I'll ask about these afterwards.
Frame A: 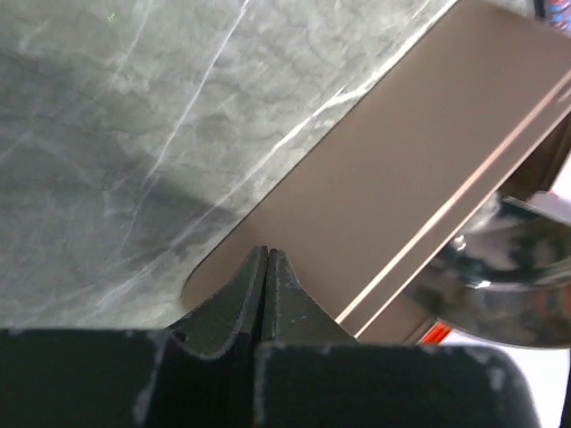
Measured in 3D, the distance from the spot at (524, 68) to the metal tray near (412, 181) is 5.9 centimetres.
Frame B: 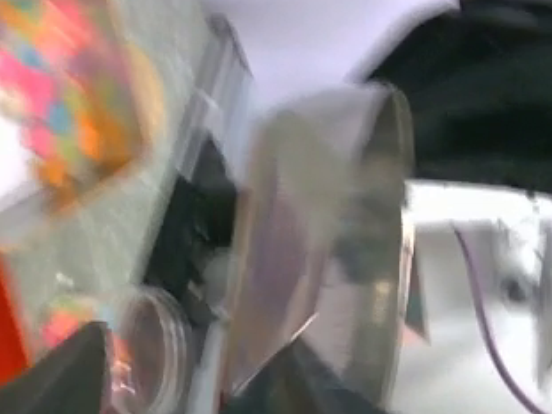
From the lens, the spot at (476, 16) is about 28.9 centimetres away.
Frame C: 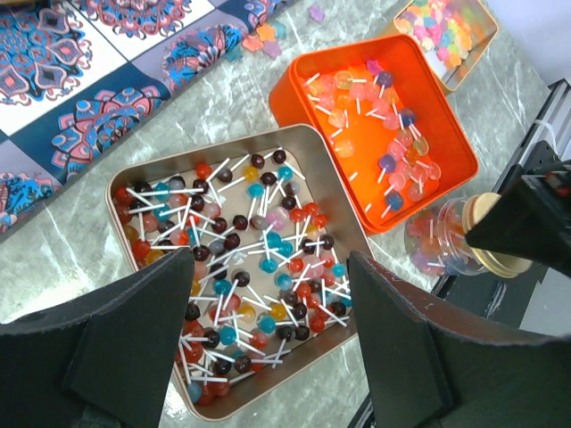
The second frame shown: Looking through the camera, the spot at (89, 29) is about 45.5 centimetres away.
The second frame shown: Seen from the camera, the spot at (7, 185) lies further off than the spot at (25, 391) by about 29.3 centimetres.
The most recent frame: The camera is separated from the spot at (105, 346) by 7.8 centimetres.
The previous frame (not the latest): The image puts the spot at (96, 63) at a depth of 46.4 centimetres.
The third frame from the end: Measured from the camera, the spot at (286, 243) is 16.0 centimetres away.
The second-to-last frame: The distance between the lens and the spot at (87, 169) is 45.6 centimetres.
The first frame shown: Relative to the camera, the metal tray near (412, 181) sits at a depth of 15.5 centimetres.
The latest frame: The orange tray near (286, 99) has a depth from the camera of 33.5 centimetres.
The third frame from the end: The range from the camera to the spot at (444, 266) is 27.5 centimetres.
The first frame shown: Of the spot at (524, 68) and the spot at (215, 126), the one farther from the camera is the spot at (524, 68).
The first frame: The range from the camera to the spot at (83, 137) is 10.0 centimetres.
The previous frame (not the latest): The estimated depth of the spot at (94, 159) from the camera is 46.4 centimetres.
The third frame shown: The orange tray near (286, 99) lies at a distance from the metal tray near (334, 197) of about 10.6 centimetres.
